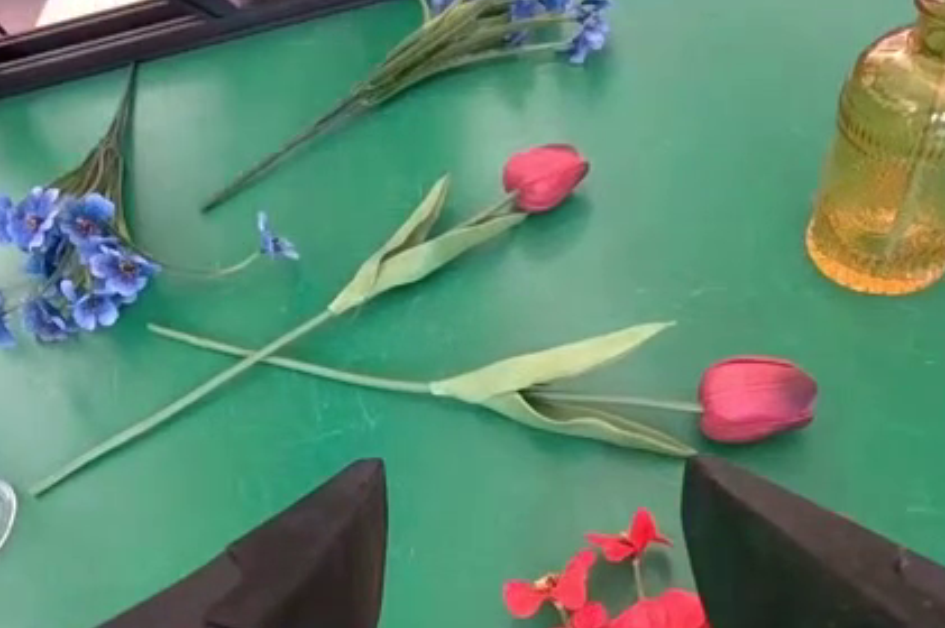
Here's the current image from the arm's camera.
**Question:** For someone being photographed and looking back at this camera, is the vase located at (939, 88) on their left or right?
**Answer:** Left

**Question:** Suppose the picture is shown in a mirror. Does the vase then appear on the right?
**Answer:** No

